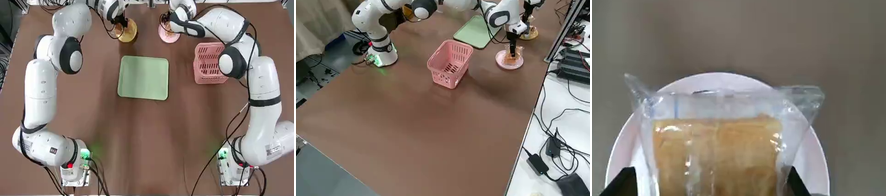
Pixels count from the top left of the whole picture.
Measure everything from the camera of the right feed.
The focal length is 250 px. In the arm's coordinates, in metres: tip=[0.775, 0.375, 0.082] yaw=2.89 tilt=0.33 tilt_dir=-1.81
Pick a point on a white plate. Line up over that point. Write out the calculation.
White plate: at (624, 143)
Where the gripper would land: (710, 167)
Offset right in the image ≈ -0.080 m
Offset up in the image ≈ 0.014 m
Image right, in the arm's axes = (cos(yaw), sin(yaw)) = (cos(2.89), sin(2.89)) = (-0.969, 0.249)
Image up, in the arm's axes = (-sin(yaw), cos(yaw)) = (-0.249, -0.969)
Move = offset right * image right + offset up * image up = -0.080 * (-0.969, 0.249) + 0.014 * (-0.249, -0.969) = (0.074, -0.033) m
Target = tip + move = (0.775, 0.375) + (0.074, -0.033) = (0.849, 0.342) m
Length of the move = sqrt(0.074^2 + (-0.033)^2) = 0.081 m
Lined up to begin with (within 0.02 m)? 0.081 >= 0.02, so no
